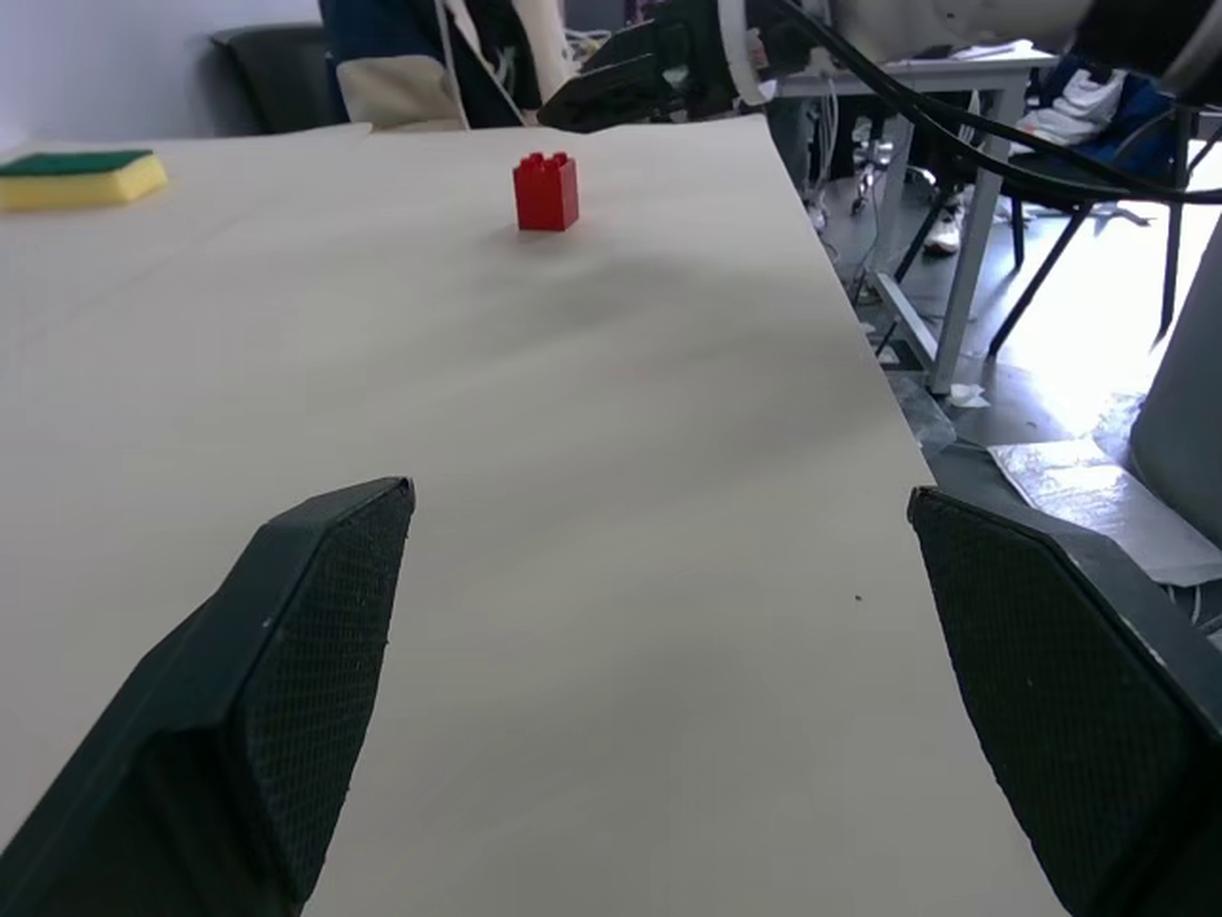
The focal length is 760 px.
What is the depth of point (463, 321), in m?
0.367
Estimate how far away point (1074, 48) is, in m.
0.315
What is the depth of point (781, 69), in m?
0.352
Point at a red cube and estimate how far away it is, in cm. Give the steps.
Position in the image: (548, 191)
Endpoints: (543, 152), (548, 231)
Size in pixels = sqrt((548 - 543)^2 + (231 - 152)^2) = 79 px
Physical size: about 4.6 cm
Depth = focal length * physical size / size in pixels = 760 * 4.6 / 79 = 44.3 cm
